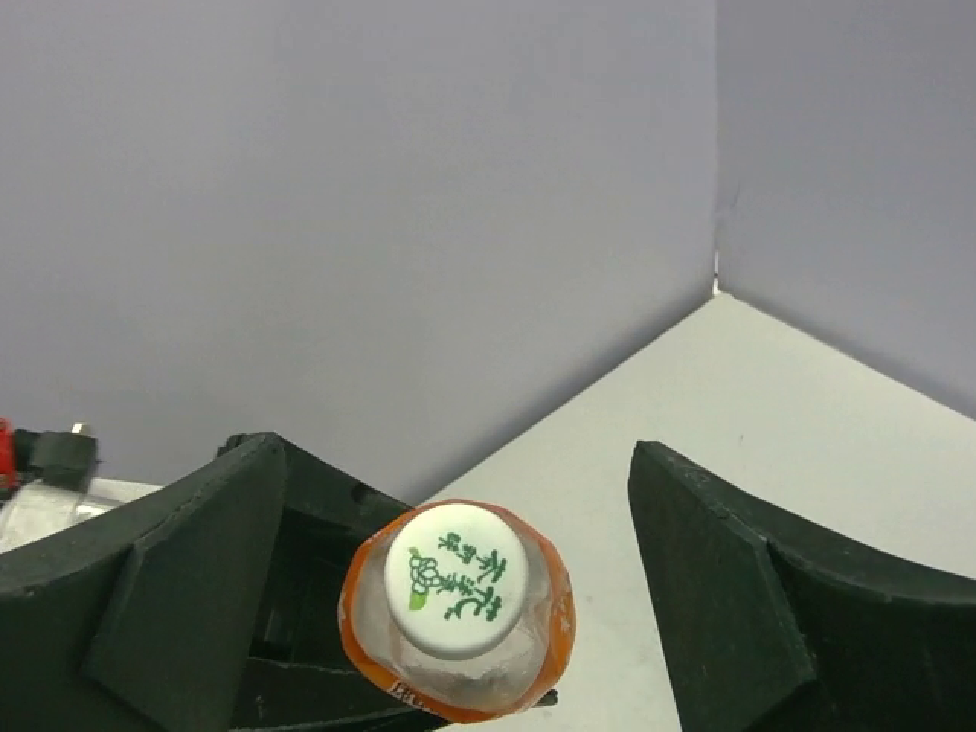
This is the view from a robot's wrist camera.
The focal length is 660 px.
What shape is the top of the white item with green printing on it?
Its top is round, like a flat disc.

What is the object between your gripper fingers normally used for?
It is normally used for holding a drink.

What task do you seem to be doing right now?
Reaching to grasp a bottle.

